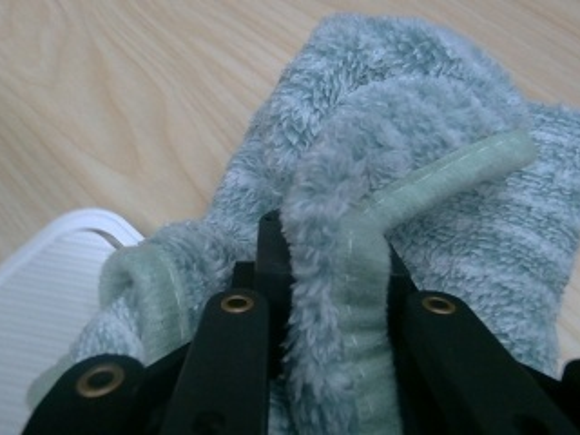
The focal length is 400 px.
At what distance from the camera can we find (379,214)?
77 mm

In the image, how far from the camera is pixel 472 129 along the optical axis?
83 millimetres

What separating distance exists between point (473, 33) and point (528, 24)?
25mm

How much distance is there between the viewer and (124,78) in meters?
0.154

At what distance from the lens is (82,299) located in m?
0.118

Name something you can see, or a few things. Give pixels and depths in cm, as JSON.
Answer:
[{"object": "grey-green terry cloth", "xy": [437, 154], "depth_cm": 8.1}]

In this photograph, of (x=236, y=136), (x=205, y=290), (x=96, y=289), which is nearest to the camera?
(x=205, y=290)

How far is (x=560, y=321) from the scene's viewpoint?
110 mm

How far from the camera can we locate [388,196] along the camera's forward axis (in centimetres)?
7.8

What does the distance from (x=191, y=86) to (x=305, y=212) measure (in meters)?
0.103

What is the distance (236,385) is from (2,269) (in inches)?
4.29

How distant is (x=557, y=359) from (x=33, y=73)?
200 millimetres

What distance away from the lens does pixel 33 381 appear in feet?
0.352

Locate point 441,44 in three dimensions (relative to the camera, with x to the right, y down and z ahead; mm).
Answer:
(35, -40, 91)

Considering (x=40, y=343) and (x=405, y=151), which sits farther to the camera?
(x=40, y=343)

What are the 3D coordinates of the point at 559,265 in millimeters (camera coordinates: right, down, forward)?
(68, 12, 101)

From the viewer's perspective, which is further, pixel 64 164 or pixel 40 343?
pixel 64 164

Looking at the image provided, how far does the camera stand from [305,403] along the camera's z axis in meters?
0.070
